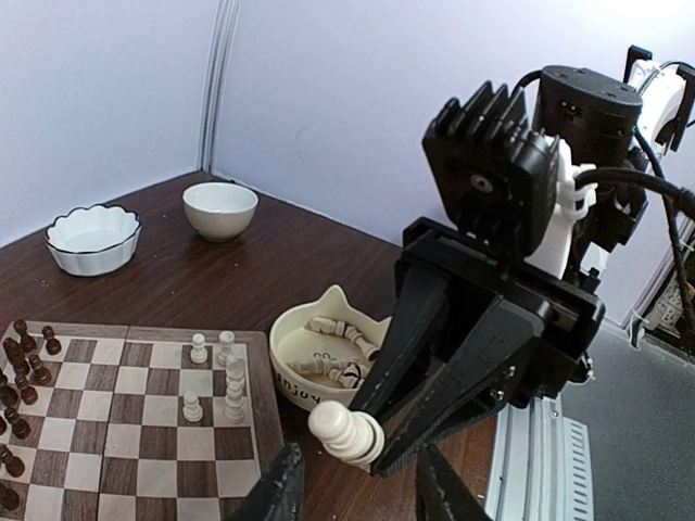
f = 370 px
Q: Guess how far the dark tabletop at pixel (293, 255) is from the lens. (in centimetres) Roughly is fine. Just the number.
A: 55
Q: i need the depth for the spot at (267, 378)
(in centimetres) Roughly is fine. Just the number.
A: 32
Q: Farther one, the spot at (201, 77) or the spot at (119, 385)?
A: spot at (201, 77)
Q: Is it the case that the spot at (517, 431) is closer to the camera than the spot at (59, 331)? Answer yes or no.
A: no
